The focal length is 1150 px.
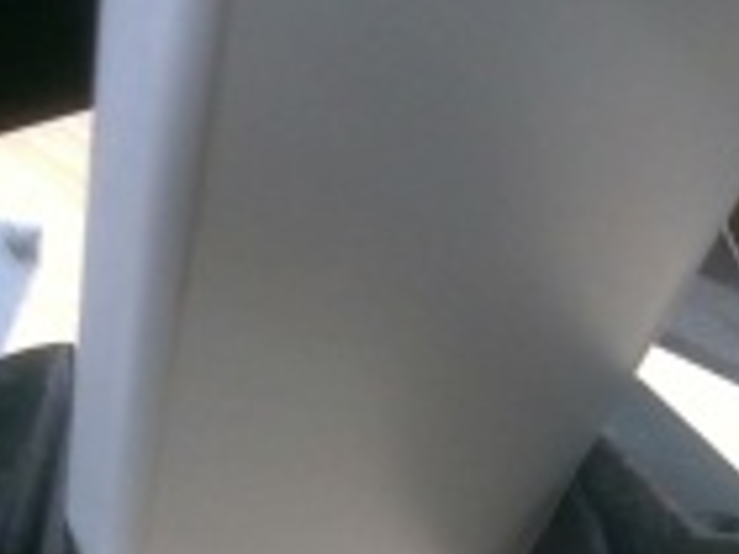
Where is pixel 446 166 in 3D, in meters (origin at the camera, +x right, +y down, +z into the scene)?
(0.004, -0.006, 0.061)

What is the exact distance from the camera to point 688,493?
8.0cm

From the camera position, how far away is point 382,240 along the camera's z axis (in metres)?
0.063

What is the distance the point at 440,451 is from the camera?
7.5cm

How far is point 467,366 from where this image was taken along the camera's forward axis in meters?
0.071

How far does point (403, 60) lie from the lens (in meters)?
0.057

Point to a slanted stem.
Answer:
(335, 255)

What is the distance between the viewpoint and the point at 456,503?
79mm

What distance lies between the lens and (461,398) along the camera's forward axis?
7.2 cm

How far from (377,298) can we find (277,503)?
17 mm

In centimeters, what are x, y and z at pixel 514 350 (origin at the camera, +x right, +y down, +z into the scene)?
(0.8, 0.5, 7.1)

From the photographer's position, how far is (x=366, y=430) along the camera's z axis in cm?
7.1
